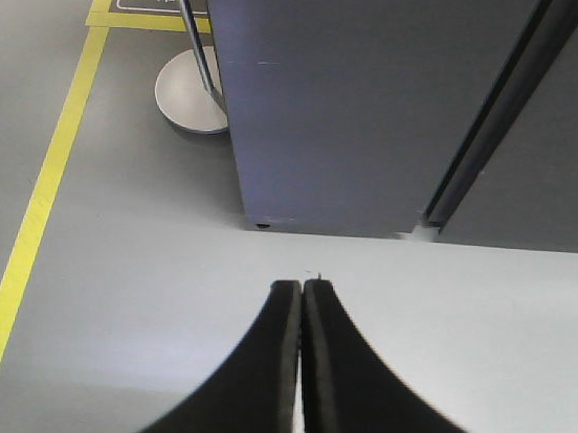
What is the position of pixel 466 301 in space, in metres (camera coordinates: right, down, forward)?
(0.391, 0.188, 1.151)

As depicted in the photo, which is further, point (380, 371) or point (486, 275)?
point (486, 275)

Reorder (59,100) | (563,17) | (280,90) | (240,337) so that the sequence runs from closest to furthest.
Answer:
(240,337), (563,17), (280,90), (59,100)

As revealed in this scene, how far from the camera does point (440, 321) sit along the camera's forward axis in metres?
1.143

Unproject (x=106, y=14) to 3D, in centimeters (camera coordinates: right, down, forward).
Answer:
(-56.0, -62.3, 158.9)

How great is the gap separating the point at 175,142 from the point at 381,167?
0.537m

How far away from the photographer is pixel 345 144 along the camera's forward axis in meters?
0.811

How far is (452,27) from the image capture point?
59.9 cm

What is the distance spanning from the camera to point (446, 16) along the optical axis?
583 mm

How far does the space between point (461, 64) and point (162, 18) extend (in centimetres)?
117.4

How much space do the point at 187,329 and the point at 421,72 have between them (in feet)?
2.375

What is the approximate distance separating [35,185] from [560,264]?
1.229 m

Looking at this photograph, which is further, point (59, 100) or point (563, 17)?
point (59, 100)

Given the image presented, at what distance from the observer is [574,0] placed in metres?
0.554

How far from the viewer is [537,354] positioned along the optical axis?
1.100 meters

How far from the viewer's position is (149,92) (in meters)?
1.421

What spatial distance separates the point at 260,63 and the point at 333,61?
0.322ft

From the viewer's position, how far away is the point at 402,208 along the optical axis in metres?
0.968

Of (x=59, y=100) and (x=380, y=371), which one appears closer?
(x=380, y=371)

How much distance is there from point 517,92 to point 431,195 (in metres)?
0.255

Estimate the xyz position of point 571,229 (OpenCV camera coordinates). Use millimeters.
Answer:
(577, 27, 1057)

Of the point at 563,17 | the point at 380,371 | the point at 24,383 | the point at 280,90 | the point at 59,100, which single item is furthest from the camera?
the point at 59,100

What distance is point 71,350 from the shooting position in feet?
3.602
